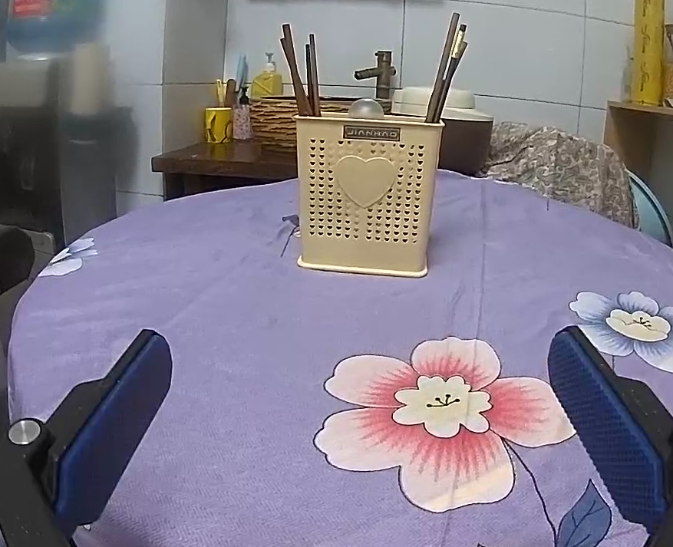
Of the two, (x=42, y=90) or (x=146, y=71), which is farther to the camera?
(x=146, y=71)

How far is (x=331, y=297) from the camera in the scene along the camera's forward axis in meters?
0.43

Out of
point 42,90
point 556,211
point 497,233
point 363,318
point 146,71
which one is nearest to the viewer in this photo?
point 363,318

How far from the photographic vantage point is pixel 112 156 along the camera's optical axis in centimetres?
116.7

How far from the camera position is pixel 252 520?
0.20 m

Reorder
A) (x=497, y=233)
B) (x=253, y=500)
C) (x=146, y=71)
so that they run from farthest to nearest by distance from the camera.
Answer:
(x=146, y=71)
(x=497, y=233)
(x=253, y=500)

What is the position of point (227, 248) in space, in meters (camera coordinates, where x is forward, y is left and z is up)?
(0.527, 0.124, 0.027)

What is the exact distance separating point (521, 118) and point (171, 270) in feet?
4.15

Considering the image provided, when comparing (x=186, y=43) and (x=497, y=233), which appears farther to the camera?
(x=186, y=43)

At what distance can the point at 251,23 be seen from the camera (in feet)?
4.50

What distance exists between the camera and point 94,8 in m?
0.98

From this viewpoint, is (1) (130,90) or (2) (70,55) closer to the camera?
(2) (70,55)

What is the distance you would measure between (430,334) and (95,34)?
46.78 inches

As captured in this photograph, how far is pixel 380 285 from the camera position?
452 millimetres

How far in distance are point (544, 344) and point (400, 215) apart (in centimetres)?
18.6

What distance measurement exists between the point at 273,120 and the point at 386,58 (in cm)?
44.0

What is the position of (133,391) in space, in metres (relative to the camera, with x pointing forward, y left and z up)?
(0.094, 0.044, -0.027)

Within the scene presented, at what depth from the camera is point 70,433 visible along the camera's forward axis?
0.07 m

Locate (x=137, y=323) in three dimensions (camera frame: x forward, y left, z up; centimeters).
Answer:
(36.4, 16.2, -4.5)

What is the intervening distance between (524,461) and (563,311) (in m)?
0.21

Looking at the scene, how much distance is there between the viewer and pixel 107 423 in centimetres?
8.1

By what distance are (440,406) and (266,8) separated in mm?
1445

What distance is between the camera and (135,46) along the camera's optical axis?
41.86 inches
